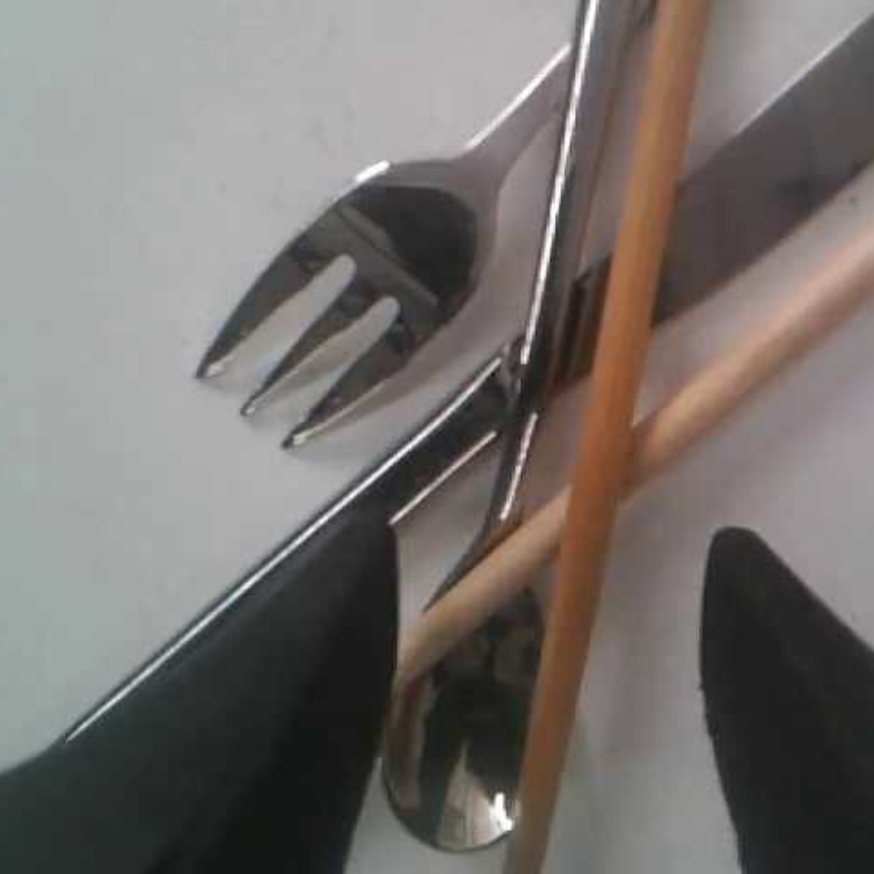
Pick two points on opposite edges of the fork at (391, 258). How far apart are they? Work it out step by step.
True size ≈ 6.9 cm
Edge pixels: (242, 408), (565, 85)
Apparent size = sqrt((565 - 242)^2 + (408 - 85)^2) = 457 px
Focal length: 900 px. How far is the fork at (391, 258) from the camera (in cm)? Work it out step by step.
Distance from the camera = focal length * true size / apparent size = 900 * 6.9 / 457 = 13.6 cm
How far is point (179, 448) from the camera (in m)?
0.141
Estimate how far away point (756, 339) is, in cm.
13.9
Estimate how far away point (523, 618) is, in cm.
14.8
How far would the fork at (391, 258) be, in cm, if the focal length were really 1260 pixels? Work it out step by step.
Distance from the camera = focal length * true size / apparent size = 1260 * 6.9 / 457 = 19.0 cm
